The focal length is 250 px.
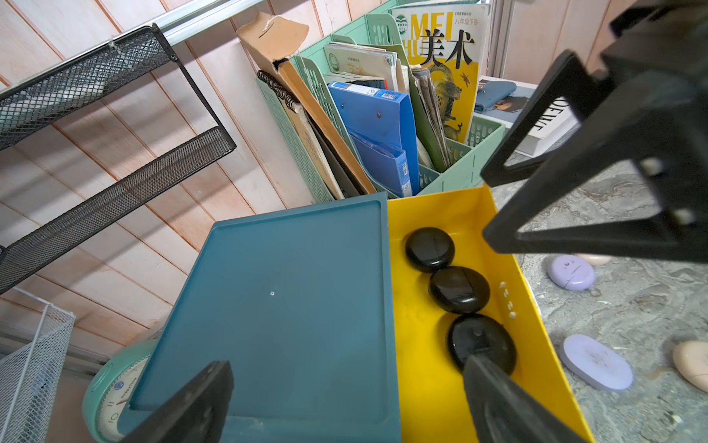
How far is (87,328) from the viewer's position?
478 millimetres

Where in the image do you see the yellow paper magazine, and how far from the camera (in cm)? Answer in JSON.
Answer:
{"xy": [445, 65], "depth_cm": 45.6}

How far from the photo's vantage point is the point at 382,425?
0.443ft

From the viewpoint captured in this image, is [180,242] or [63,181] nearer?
[63,181]

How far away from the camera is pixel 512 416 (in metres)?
0.072

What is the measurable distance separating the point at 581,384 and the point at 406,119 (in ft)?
1.230

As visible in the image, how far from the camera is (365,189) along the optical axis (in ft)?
1.165

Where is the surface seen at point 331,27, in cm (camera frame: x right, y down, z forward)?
(-3.0, -34.9, 46.5)

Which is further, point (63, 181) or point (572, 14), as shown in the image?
point (572, 14)

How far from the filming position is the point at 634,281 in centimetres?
33.1

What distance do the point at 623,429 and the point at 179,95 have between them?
695mm

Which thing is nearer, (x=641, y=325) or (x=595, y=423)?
(x=595, y=423)

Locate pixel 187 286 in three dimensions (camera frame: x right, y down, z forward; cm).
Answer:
(-15.4, 5.4, 23.8)

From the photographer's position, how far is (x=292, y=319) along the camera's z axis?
189mm

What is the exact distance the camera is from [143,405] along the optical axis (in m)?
0.179

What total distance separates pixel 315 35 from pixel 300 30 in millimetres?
279

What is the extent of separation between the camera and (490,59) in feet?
2.301

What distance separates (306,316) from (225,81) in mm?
412
